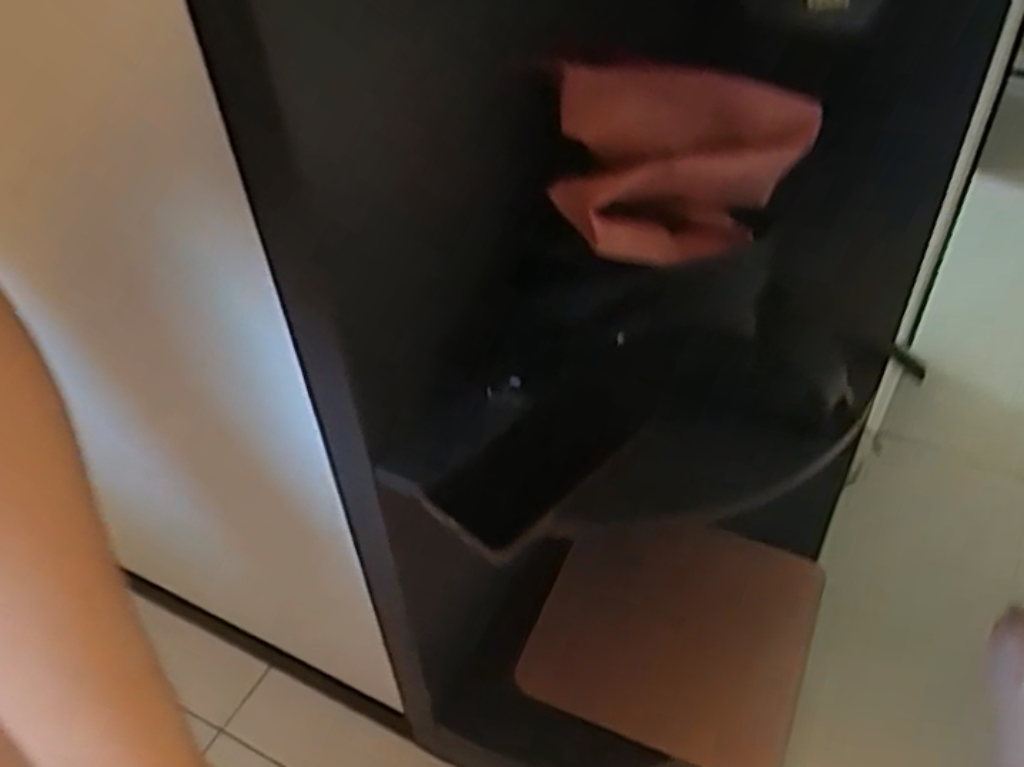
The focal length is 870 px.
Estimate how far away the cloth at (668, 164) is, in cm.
64.2
